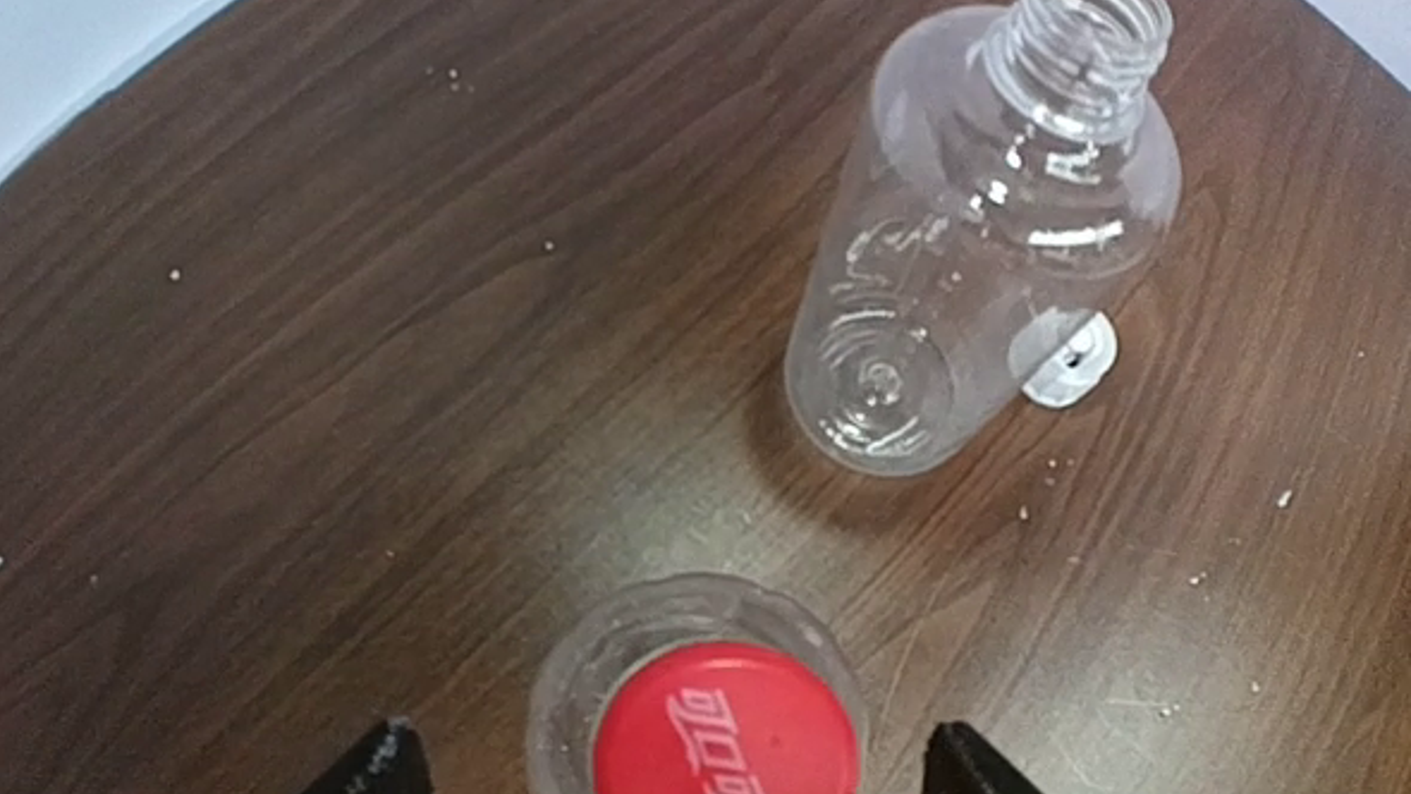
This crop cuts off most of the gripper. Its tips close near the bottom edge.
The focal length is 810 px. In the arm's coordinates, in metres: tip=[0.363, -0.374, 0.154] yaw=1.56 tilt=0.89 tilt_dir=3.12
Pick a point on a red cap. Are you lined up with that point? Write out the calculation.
Red cap: at (728, 759)
Where the gripper would land if lowered vertically: (676, 767)
Error right in the picture ≈ 0.005 m
Error up in the picture ≈ 0.002 m
Picture right, in the arm's axes = (cos(yaw), sin(yaw)) = (cos(1.56), sin(1.56)) = (0.011, 1.000)
Picture up, in the arm's axes = (-sin(yaw), cos(yaw)) = (-1.000, 0.011)
Move = error right × picture right + error up × picture up = 0.005 × (0.011, 1.000) + 0.002 × (-1.000, 0.011) = (-0.002, 0.005) m
New position = tip + move = (0.363, -0.374) + (-0.002, 0.005) = (0.361, -0.369) m
Length of the move = √((-0.002)² + 0.005²) = 0.005 m
Lined up (within 0.02 m)? 0.005 < 0.02, so yes
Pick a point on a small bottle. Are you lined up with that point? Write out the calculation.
Small bottle: at (1010, 185)
Where the gripper would land if lowered vertically: (676, 767)
Error right in the picture ≈ 0.059 m
Error up in the picture ≈ 0.092 m
Picture right, in the arm's axes = (cos(yaw), sin(yaw)) = (cos(1.56), sin(1.56)) = (0.011, 1.000)
Picture up, in the arm's axes = (-sin(yaw), cos(yaw)) = (-1.000, 0.011)
Move = error right × picture right + error up × picture up = 0.059 × (0.011, 1.000) + 0.092 × (-1.000, 0.011) = (-0.091, 0.060) m
New position = tip + move = (0.363, -0.374) + (-0.091, 0.060) = (0.272, -0.314) m
Length of the move = √((-0.091)² + 0.060²) = 0.109 m
Lined up (within 0.02 m)? 0.109 ≥ 0.02, so no
